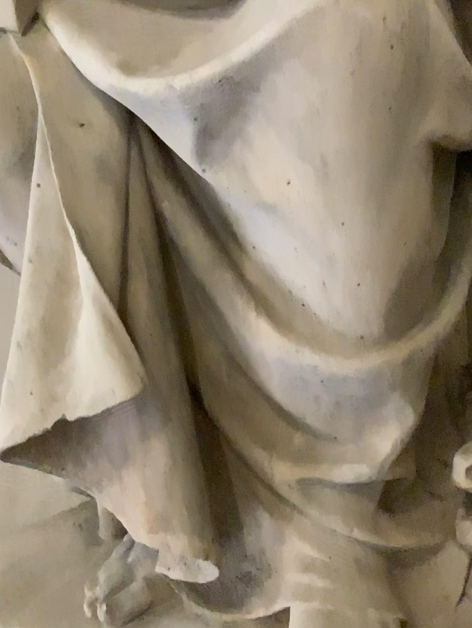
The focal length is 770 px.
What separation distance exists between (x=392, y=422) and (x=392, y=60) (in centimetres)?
58

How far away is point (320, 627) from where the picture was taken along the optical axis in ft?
4.07

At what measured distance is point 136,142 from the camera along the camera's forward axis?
4.13 ft

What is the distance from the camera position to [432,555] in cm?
140

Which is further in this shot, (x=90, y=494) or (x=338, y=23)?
(x=90, y=494)

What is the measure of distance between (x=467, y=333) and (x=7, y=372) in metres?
1.32

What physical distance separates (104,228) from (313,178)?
349mm

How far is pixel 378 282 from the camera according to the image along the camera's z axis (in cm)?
113

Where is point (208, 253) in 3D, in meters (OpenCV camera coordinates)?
(-0.04, -0.10, 1.23)

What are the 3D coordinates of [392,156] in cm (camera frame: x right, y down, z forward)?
(22, -22, 106)

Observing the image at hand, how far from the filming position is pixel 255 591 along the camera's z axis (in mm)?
1391

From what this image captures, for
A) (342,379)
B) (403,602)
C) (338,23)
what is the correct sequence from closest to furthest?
(338,23) → (342,379) → (403,602)

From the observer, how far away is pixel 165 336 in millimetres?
1258

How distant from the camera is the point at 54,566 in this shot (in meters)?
1.59

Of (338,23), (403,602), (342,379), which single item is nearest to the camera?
(338,23)

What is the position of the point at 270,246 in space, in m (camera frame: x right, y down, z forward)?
(0.05, -0.10, 1.18)

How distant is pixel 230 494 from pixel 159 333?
39 centimetres

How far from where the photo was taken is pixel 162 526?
123 cm

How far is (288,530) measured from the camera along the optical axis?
135 cm

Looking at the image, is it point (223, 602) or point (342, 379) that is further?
point (223, 602)

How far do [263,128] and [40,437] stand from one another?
670 millimetres

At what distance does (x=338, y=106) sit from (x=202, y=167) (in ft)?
0.78

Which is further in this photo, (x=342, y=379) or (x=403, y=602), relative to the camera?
(x=403, y=602)
